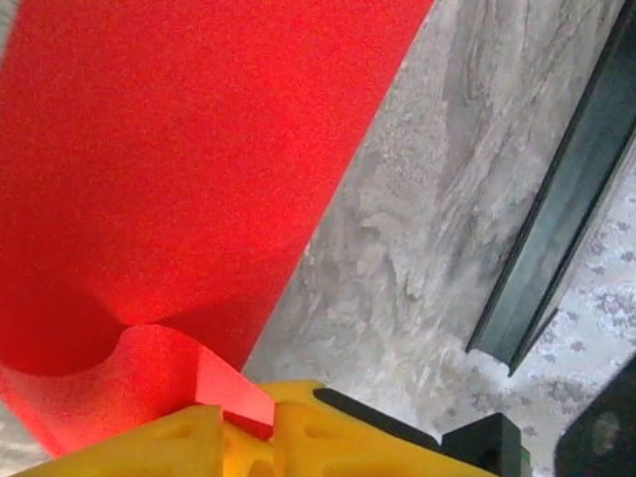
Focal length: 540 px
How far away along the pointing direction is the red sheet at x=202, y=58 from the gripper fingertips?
0.032 metres
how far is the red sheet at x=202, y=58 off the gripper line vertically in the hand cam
up by 0.058 metres
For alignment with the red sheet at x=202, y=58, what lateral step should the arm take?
left by 0.008 metres
